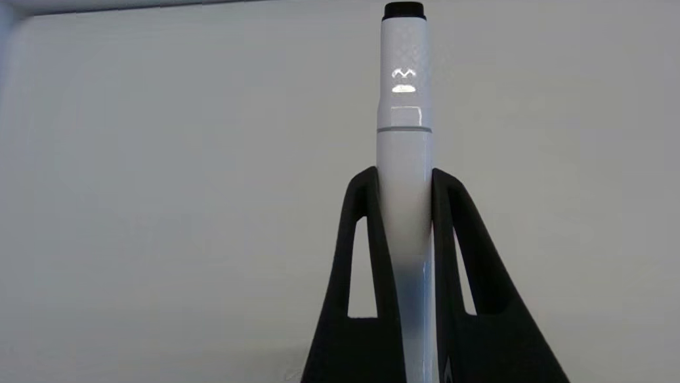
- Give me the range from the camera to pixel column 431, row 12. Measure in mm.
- Approx. 384mm.
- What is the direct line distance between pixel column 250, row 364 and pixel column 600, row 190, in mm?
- Approx. 307mm.
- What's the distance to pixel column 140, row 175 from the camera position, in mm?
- Approx. 395mm.
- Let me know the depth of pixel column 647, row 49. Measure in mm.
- Approx. 337mm.
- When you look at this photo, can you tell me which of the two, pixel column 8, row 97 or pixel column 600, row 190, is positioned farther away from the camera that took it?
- Pixel column 8, row 97.
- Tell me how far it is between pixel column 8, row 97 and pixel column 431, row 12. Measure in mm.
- Approx. 420mm.
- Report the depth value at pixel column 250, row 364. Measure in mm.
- Approx. 333mm.
